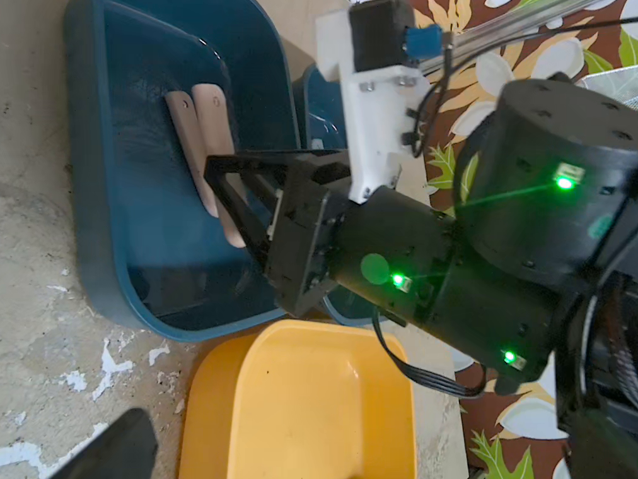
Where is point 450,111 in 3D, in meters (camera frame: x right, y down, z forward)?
(0.273, -0.248, 0.828)

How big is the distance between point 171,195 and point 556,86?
27.0 cm

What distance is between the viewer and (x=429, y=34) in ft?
0.623

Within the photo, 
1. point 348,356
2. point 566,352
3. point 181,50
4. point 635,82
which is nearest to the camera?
point 566,352

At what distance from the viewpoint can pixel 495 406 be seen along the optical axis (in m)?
0.739

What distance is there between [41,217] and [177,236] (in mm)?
87

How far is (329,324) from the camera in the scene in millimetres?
361

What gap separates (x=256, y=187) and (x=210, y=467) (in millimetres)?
162

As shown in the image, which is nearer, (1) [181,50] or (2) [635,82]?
(1) [181,50]

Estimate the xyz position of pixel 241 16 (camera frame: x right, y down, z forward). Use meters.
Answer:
(-0.064, -0.177, 0.351)

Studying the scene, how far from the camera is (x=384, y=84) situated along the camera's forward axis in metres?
0.201

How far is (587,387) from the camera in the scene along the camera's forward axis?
0.160 meters

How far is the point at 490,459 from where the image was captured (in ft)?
2.425

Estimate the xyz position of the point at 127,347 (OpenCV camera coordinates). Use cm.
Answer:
(-12.1, 6.3, 29.7)

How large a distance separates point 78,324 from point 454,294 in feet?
0.731

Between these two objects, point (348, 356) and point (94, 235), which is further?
point (348, 356)

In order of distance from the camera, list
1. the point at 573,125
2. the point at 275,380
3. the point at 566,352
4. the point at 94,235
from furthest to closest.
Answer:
the point at 275,380, the point at 94,235, the point at 566,352, the point at 573,125

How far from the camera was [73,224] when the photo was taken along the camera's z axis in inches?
11.03

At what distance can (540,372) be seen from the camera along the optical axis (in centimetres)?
18.3

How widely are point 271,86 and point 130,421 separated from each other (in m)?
0.318

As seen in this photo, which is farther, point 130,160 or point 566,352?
point 130,160

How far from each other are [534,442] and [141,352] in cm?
66.1

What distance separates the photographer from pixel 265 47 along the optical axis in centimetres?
36.6
